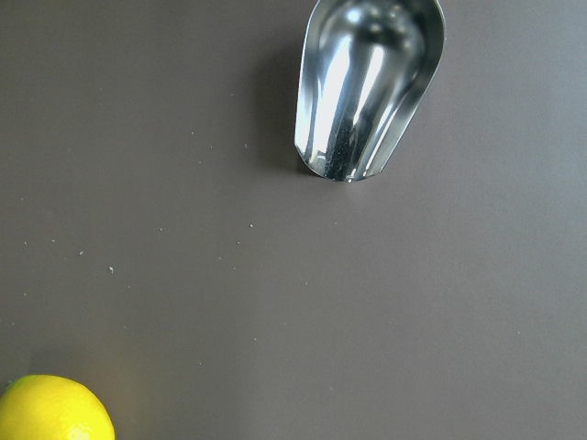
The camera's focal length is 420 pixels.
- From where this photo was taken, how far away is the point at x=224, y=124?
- 13.3 inches
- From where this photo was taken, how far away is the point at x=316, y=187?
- 13.2 inches
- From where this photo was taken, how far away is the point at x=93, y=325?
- 13.0 inches
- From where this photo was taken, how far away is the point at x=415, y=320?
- 12.9 inches
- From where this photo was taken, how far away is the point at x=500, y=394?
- 12.7 inches
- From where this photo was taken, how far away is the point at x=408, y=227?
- 13.0 inches
